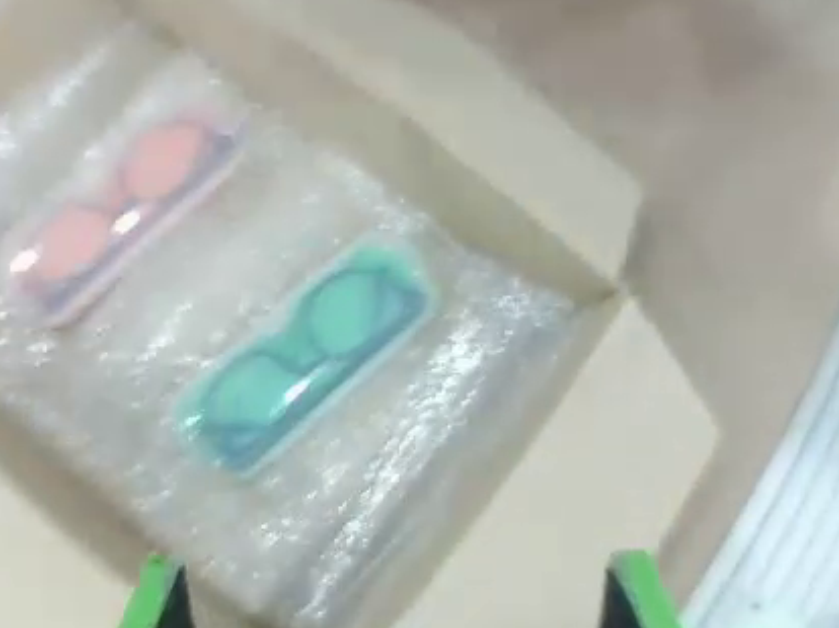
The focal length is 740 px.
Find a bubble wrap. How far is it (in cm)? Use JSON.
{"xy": [282, 533], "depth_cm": 41.0}
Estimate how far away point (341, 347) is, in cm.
41.2
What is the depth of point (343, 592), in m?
0.399
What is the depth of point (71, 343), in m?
0.410
